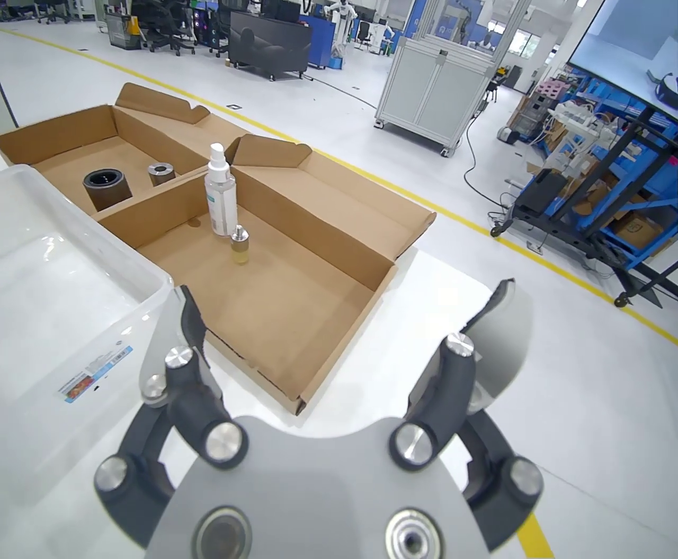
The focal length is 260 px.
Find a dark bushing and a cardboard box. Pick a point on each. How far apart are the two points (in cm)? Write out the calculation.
Dark bushing: at (107, 187), depth ≈ 33.4 cm
Cardboard box: at (328, 233), depth ≈ 39.1 cm
Gap across the image ≈ 30.6 cm
Depth gap = 39.1 − 33.4 = 5.7 cm
Distance = √(gap across the image² + depth gap²) = √(30.6² + 5.7²) = 31.1 cm
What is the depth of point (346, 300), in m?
0.382
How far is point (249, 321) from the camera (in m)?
0.328
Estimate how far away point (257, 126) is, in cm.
214.2
